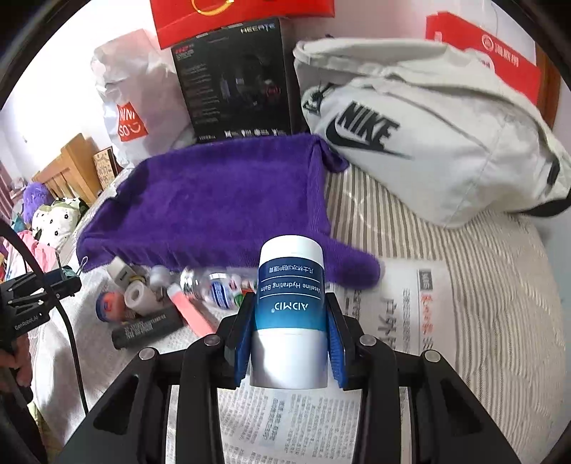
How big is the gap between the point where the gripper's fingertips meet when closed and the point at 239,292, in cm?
5.1

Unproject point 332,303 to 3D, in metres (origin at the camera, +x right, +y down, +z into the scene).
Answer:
(0.020, 0.029, 0.102)

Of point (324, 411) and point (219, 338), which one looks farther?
point (324, 411)

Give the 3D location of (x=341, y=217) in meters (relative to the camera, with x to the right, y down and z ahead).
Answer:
(0.057, -0.029, 0.240)

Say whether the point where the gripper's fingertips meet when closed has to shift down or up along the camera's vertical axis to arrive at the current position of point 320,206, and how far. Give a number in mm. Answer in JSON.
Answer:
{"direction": "up", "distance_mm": 71}

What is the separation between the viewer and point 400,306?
0.162 m

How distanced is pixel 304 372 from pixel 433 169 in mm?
209

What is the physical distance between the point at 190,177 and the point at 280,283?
299 mm

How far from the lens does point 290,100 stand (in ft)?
1.030

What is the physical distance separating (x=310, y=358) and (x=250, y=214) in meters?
0.193

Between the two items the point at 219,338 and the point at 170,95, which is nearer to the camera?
the point at 219,338

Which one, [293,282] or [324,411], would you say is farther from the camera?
[324,411]

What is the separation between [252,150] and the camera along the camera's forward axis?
310 millimetres

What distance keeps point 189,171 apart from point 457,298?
1.350 ft

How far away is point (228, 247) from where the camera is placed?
179mm

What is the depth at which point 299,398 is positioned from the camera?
0.130m

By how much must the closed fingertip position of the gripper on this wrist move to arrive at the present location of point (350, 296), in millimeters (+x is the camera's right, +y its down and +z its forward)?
(50, 9, 48)

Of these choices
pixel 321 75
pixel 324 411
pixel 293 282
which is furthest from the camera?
pixel 321 75

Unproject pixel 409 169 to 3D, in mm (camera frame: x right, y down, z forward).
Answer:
(127, -79, 201)

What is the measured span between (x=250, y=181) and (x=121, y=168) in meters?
0.712

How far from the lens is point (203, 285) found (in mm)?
168

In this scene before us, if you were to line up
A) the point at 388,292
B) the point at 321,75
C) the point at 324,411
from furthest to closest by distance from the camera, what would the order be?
the point at 321,75 → the point at 388,292 → the point at 324,411

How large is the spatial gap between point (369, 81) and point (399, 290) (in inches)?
10.01

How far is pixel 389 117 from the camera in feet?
0.638

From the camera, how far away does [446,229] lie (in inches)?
8.53

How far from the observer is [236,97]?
315 millimetres

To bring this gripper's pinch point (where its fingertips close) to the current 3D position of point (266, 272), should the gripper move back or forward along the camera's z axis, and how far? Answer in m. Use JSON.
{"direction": "back", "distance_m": 0.027}
